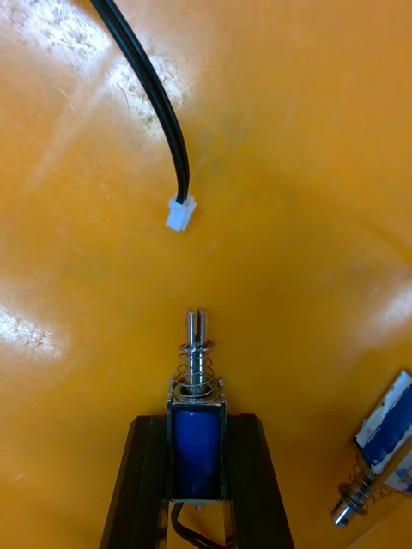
What's the camera depth reading for the spot at pixel (347, 292)? Roughly is fine. Reply in plain English.
Somewhere near 9 cm.
Estimate the distance between the camera and the spot at pixel (305, 302). Roughly is fine. Reply in plain English.
Around 9 cm.
Could you estimate how far the spot at pixel (318, 271) is from the camera? Roughly is fine. Reply in plain English.
It's roughly 9 cm from the lens.
What distance is the spot at pixel (174, 417) from the camera at? Roughly is fine. Reply in plain English.
9 cm.
